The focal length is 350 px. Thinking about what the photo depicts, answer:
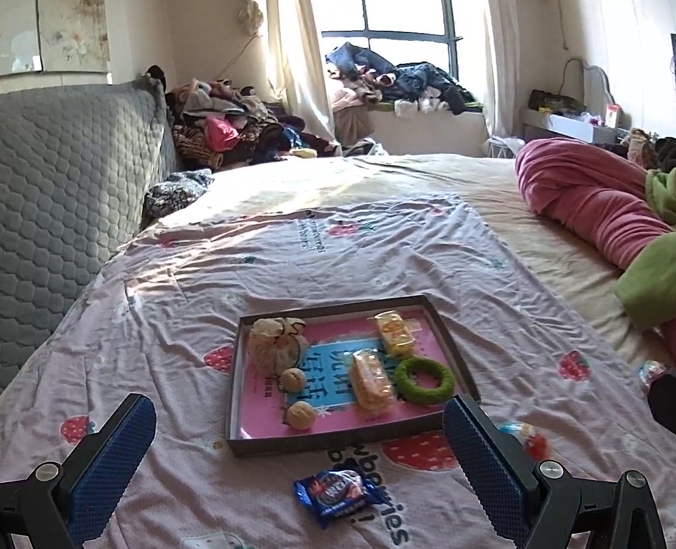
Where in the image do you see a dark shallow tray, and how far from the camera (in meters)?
(236, 372), 0.450 meters

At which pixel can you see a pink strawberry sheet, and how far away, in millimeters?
(252, 261), 727 millimeters

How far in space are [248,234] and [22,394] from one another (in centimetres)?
64.1

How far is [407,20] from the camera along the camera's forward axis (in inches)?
109.26

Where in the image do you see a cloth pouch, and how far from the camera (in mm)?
(276, 345), 476 mm

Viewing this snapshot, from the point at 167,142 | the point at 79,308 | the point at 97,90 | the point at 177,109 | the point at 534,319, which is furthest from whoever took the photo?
the point at 177,109

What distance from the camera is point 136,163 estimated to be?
1127 millimetres

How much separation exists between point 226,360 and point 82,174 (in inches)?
31.24

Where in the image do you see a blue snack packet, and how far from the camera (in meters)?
(336,490), 0.296 meters

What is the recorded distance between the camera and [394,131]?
106.23 inches

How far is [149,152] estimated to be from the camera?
121.7cm

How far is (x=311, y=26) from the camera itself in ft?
6.798

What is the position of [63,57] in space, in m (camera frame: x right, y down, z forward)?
(-1.064, -0.921, 0.850)

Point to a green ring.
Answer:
[424,382]

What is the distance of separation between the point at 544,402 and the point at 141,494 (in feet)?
1.684

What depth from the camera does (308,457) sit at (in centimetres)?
35.6

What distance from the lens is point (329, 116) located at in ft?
7.877

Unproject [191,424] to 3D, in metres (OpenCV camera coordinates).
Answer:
(-0.186, 0.192, 0.385)

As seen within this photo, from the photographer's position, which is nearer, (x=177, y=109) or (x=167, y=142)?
(x=167, y=142)

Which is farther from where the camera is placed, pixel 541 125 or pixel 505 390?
pixel 541 125

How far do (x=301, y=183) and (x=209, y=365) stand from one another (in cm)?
93.6

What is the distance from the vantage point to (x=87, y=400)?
39.4cm
